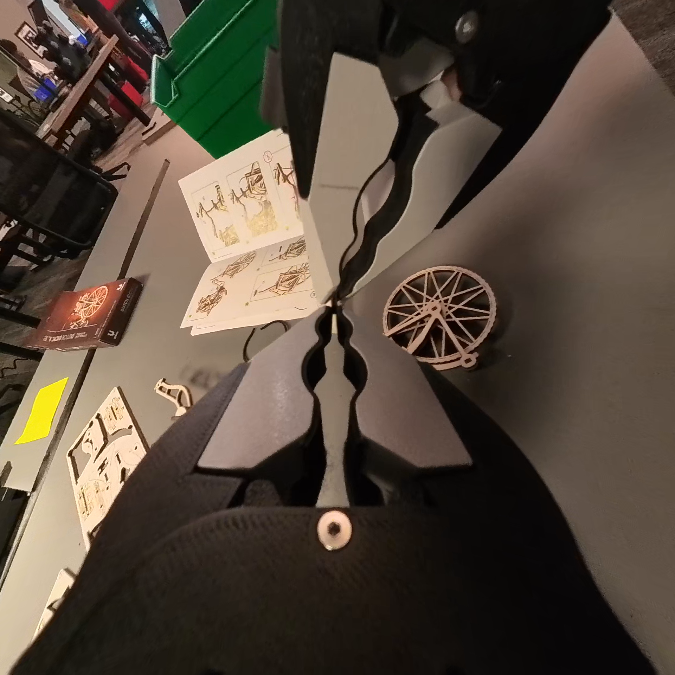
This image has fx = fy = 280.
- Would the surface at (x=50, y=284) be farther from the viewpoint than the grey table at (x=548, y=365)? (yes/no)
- yes
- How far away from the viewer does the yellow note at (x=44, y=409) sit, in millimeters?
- roughly 388 mm
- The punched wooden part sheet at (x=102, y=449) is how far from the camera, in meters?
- roughly 0.289 m
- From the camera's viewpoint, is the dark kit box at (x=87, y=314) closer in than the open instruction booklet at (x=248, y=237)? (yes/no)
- no
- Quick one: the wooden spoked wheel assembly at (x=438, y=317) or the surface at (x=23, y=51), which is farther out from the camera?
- the surface at (x=23, y=51)
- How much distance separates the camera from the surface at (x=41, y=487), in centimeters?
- roughly 32.0 cm
